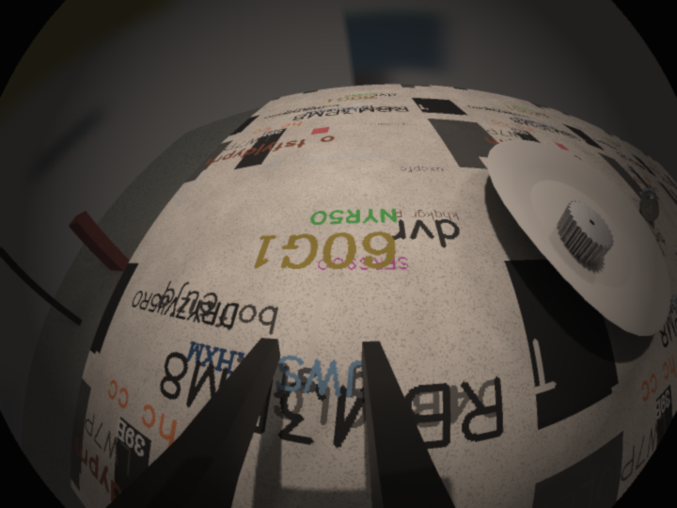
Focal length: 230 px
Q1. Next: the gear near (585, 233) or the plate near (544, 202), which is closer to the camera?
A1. the gear

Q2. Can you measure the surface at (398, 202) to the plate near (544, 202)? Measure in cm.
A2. ~13cm

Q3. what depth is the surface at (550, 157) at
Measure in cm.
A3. 16cm from the camera.

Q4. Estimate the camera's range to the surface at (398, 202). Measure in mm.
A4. The camera is 157mm from the surface at (398, 202).

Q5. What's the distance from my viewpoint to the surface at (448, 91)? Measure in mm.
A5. 376mm, roughly.

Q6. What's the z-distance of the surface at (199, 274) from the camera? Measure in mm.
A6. Close to 142mm.

